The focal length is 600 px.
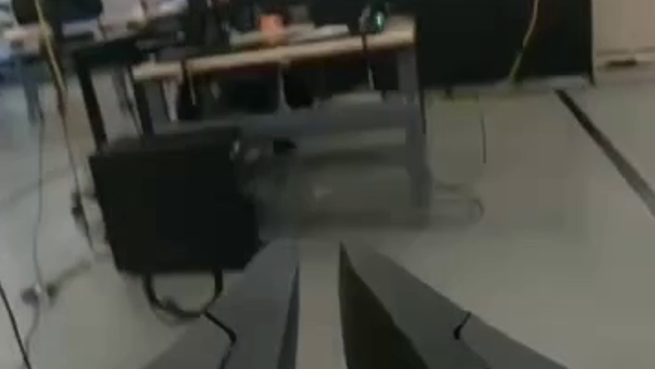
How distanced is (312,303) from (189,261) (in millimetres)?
576

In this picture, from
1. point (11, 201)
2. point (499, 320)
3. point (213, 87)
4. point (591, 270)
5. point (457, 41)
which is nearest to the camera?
point (499, 320)

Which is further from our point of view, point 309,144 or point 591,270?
point 309,144

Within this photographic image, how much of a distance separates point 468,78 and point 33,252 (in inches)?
143.54

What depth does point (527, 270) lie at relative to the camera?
2.29 metres

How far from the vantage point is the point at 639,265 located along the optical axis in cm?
224.4

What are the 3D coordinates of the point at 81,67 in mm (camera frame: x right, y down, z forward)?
(-1298, -619, 3021)

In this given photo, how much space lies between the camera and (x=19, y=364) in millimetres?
2030

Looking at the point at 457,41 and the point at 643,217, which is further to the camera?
the point at 457,41

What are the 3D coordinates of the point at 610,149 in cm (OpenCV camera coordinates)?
(152.6, -19.4, 340.6)

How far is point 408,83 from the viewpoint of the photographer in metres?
2.61

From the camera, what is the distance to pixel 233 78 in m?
2.89

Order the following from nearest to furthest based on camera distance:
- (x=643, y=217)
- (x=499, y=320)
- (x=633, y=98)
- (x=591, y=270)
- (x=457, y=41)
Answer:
(x=499, y=320)
(x=591, y=270)
(x=643, y=217)
(x=633, y=98)
(x=457, y=41)

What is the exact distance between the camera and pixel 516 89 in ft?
16.57

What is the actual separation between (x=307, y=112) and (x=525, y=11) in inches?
116.58

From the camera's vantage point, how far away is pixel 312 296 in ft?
7.43

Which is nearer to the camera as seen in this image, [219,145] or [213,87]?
[219,145]

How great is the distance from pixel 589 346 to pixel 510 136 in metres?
2.15

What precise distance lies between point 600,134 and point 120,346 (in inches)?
116.09

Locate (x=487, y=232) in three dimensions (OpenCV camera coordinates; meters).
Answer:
(0.668, 0.200, 2.628)

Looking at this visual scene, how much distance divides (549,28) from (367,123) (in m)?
2.96

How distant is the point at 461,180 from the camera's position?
3.21 m

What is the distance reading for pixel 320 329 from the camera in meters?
2.06
